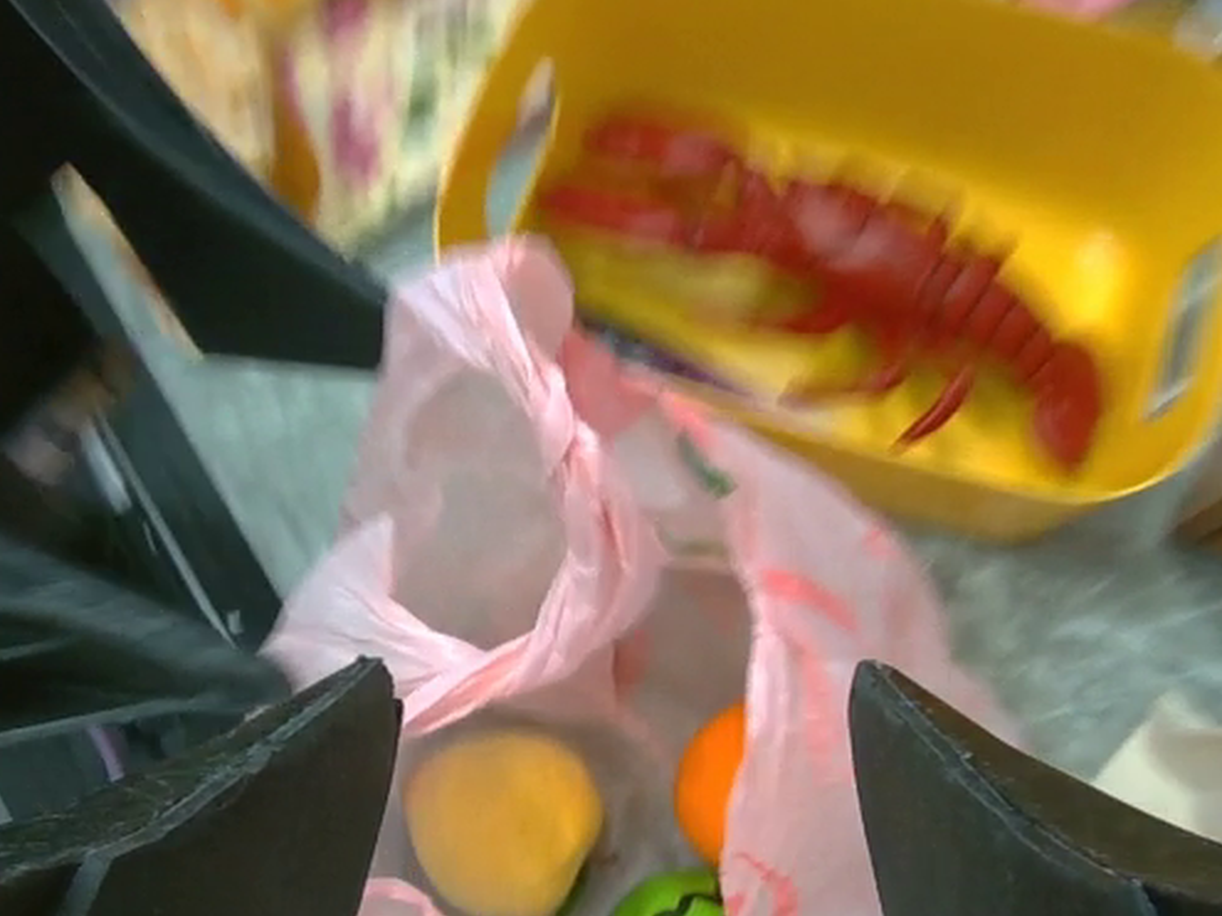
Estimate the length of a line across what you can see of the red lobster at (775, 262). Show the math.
Real size ≈ 26.7 cm
Opposite edges: (554, 183), (1100, 379)
Apparent size = √((1100 − 554)² + (379 − 183)²) = 580 px
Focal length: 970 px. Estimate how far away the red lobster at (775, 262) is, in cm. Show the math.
Distance = focal length × real size ÷ apparent size = 970 × 26.7 ÷ 580 = 44.7 cm
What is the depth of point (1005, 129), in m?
0.45
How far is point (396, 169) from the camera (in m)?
0.53
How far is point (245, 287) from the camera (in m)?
0.22
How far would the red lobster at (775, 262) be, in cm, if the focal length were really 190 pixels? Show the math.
Distance = focal length × real size ÷ apparent size = 190 × 26.7 ÷ 580 = 8.7 cm
